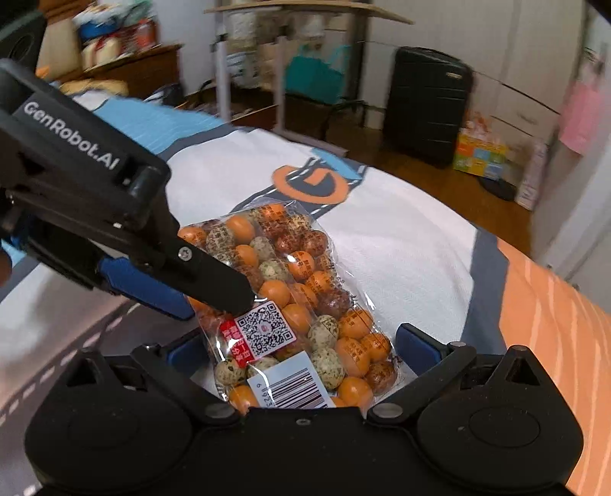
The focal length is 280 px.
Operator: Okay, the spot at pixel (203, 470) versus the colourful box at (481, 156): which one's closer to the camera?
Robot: The spot at pixel (203, 470)
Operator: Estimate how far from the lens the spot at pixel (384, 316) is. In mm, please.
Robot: 160 millimeters
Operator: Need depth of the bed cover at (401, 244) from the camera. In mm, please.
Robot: 208 millimeters
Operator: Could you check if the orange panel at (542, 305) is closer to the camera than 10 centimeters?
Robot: No
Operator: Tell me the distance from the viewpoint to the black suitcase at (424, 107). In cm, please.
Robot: 104 centimeters
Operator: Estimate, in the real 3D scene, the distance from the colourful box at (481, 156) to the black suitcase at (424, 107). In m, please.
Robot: 0.38 meters
